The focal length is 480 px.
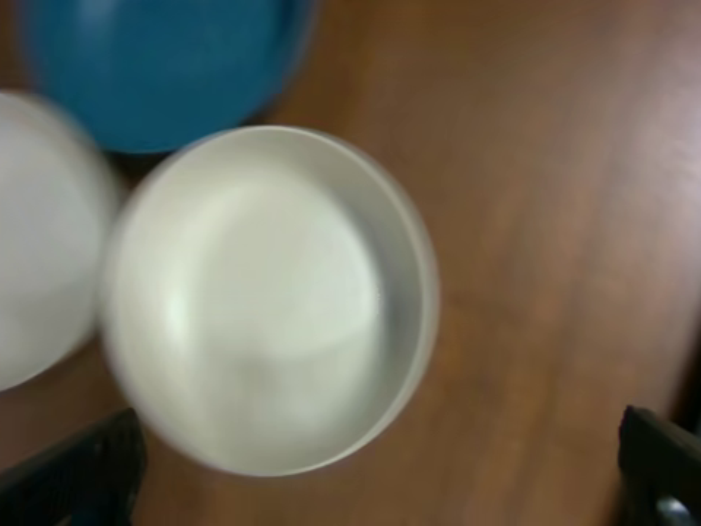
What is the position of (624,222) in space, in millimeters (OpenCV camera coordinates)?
(161, -24, 269)

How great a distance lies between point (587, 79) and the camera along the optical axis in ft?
0.903

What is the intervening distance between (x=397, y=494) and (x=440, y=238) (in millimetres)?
164

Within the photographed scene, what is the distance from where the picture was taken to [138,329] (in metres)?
0.314

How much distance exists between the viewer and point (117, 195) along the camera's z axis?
0.352 meters

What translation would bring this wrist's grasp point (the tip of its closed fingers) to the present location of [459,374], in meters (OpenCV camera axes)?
(0.064, 0.035, 0.196)

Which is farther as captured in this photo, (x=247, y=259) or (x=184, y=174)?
(x=247, y=259)

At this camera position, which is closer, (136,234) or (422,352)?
(422,352)

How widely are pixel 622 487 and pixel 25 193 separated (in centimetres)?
46.0

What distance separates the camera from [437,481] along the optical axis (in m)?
0.294

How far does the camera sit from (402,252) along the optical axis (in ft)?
0.986

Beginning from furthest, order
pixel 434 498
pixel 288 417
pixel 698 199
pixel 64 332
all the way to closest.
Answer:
1. pixel 64 332
2. pixel 288 417
3. pixel 434 498
4. pixel 698 199

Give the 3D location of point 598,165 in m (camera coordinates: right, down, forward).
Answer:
(0.147, -0.058, 0.273)

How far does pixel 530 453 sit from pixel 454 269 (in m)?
0.120

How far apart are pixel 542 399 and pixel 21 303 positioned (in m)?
0.382

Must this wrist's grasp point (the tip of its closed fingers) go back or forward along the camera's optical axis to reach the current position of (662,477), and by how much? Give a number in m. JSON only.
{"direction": "back", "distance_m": 0.019}

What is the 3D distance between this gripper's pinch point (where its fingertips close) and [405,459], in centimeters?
22.5

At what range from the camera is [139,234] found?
310 millimetres

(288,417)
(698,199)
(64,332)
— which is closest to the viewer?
(698,199)

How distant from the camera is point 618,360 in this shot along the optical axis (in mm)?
269

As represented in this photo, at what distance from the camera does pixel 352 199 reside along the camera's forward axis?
308 mm

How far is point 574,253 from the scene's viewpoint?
0.276m

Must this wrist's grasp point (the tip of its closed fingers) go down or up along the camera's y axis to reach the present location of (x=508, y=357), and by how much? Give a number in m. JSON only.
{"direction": "down", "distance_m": 0.023}

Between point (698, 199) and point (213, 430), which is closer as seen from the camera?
point (698, 199)

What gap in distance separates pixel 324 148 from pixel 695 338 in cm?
24.6

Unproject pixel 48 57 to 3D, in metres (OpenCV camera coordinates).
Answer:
(-0.209, -0.143, 0.335)

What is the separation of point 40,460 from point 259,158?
0.260m
